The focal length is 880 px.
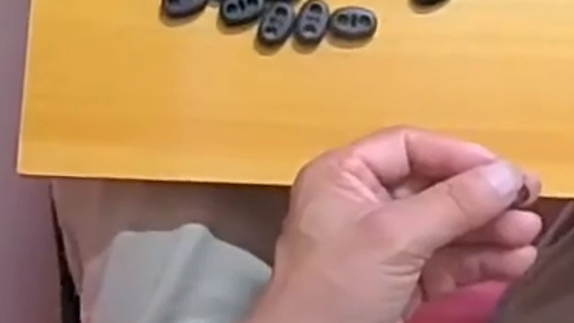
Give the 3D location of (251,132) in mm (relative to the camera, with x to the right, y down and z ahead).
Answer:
(-17, -14, 422)

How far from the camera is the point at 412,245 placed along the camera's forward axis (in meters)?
0.332

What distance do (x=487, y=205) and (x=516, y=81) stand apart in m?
0.093

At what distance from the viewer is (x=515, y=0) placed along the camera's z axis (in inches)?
16.52

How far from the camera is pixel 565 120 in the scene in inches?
16.43

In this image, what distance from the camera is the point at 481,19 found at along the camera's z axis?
41.9 centimetres

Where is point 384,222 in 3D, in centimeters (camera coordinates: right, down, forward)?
(3.7, 2.3, 33.3)

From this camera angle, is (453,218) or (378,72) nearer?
(453,218)

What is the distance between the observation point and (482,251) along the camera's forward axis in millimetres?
374

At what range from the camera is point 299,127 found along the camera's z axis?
42.2 centimetres

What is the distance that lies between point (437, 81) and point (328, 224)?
0.109 m

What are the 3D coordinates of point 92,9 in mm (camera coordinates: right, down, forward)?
(-93, -72, 417)

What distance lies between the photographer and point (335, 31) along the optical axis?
1.356 feet

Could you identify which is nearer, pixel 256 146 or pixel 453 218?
pixel 453 218

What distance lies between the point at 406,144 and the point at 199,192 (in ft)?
0.361

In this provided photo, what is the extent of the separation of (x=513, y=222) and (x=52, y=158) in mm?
211

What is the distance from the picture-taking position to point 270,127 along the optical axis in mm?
421

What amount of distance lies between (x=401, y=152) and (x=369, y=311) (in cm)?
7.5

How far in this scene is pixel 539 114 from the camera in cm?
41.7

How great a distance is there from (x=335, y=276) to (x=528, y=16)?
171 mm
